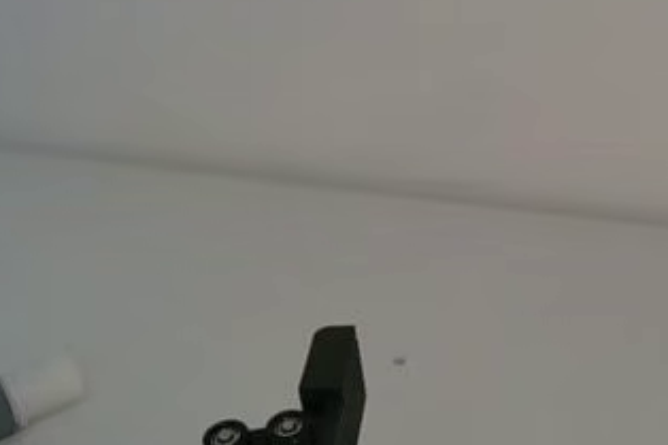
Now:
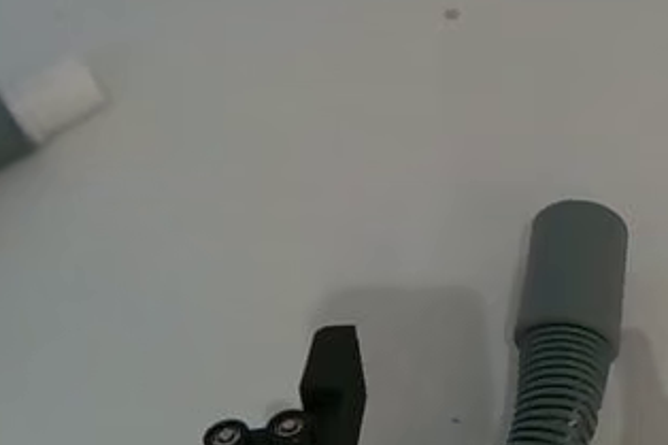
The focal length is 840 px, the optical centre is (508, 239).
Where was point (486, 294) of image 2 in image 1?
out of view
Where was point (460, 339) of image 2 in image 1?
out of view
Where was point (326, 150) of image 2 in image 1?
out of view
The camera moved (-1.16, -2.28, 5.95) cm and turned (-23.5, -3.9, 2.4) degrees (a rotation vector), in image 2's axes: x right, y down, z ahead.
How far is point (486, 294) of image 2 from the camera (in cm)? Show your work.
Same point in image 1: out of view, so can't triangulate
Estimated depth ≈ 23.3 cm
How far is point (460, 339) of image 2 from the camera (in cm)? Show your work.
Same point in image 1: out of view, so can't triangulate
Estimated depth ≈ 22.6 cm
